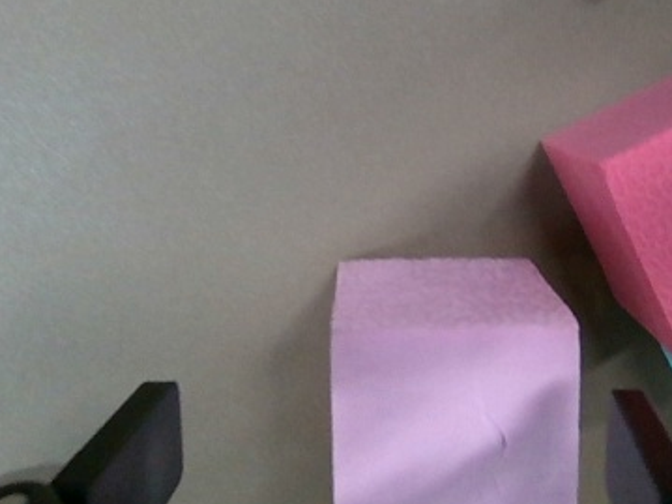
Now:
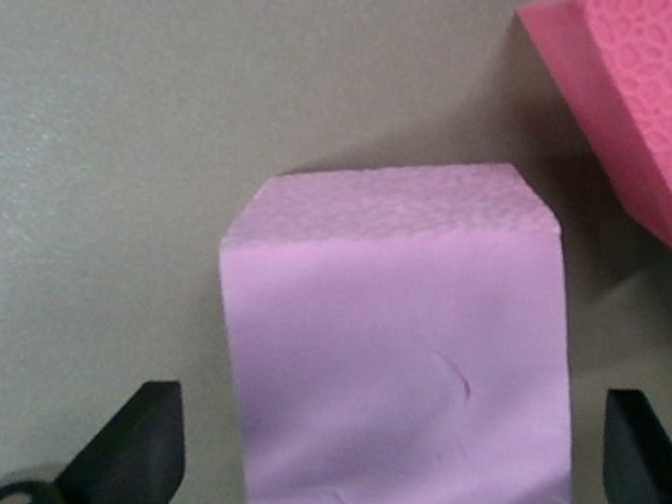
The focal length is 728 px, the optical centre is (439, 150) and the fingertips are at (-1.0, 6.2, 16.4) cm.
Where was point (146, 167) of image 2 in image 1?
[241, 247]
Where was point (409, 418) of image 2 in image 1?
[459, 462]
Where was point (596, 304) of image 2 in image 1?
[594, 371]
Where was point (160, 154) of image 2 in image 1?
[251, 238]
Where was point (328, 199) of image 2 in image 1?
[396, 288]
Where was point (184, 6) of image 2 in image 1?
[278, 120]
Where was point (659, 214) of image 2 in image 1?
[648, 314]
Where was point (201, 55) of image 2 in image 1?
[290, 161]
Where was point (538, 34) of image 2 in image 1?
[558, 164]
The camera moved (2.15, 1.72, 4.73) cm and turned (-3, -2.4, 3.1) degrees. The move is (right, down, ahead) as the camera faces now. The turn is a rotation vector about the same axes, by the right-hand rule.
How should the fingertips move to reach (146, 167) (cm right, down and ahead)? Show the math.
Match in image 1: (241, 247)
Lens distortion: small
With the camera's turn undone = (241, 247) rotated by (3, 2.4, -3.1) degrees = (279, 217)
Disparity in x = 279 − 146 = 133 px
Pixels from centre = 279 − 439 = -160 px
Depth = (focal length × move right − pixels from centre × move ahead) / disparity = (728 × 2.15 − (-160) × 4.73) / 133 = (1565.2 − (-756.8)) / 133 = 2322 / 133 = 17.5 cm
Right of the camera = (x − centre x) × depth / focal length = (146 − 439) × 17.5 / 728 = -7.0 cm
Down from the camera = (y − centre y) × depth / focal length = (167 − 150) × 17.5 / 728 = 0.4 cm
Offset = (right, down, depth) − fingertips = (-7.0, 0.4, 17.5) − (-1.0, 6.2, 16.4) = (-6.0, -5.8, 1.1) cm
Is that point where the fingertips would close? no
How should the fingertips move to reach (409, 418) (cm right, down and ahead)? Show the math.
Match in image 1: (459, 462)
Lens distortion: small
With the camera's turn undone = (459, 462) rotated by (3, 2.4, -3.1) degrees = (504, 416)
Disparity in x = 504 − 409 = 95 px
Pixels from centre = 504 − 439 = 65 px
Depth = (focal length × move right − pixels from centre × move ahead) / disparity = (728 × 2.15 − 65 × 4.73) / 95 = (1565.2 − 307.45) / 95 = 1257.75 / 95 = 13.2 cm
Right of the camera = (x − centre x) × depth / focal length = (409 − 439) × 13.2 / 728 = -0.5 cm
Down from the camera = (y − centre y) × depth / focal length = (418 − 150) × 13.2 / 728 = 4.9 cm
Offset = (right, down, depth) − fingertips = (-0.5, 4.9, 13.2) − (-1.0, 6.2, 16.4) = (0.5, -1.3, -3.2) cm
Is that point where the fingertips would close? maybe
